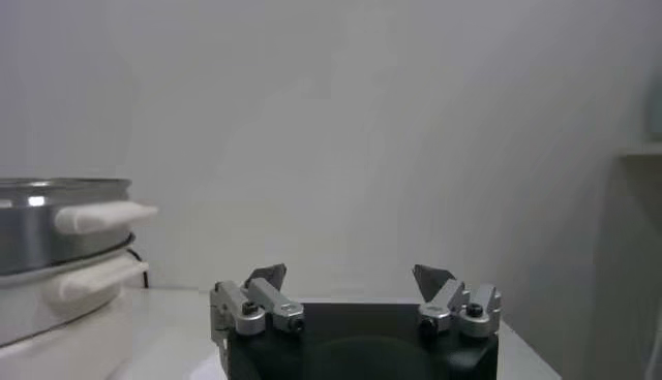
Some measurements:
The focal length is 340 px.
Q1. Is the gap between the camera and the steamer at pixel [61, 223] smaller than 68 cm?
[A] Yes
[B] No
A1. A

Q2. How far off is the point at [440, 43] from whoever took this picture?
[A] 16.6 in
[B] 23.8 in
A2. B

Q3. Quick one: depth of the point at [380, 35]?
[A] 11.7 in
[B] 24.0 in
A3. B

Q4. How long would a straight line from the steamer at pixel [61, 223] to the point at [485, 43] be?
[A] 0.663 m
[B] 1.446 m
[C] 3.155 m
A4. A

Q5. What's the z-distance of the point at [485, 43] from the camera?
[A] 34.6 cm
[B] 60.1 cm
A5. B

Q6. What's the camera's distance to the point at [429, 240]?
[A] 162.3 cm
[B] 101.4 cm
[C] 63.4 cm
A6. C

